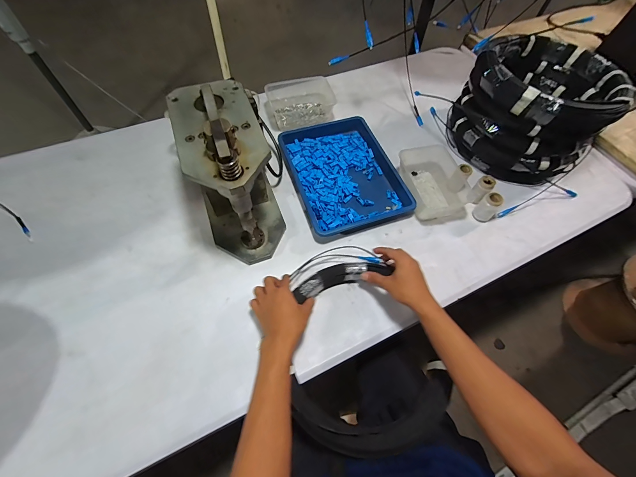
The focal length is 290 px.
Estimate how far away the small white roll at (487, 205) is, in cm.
63.6
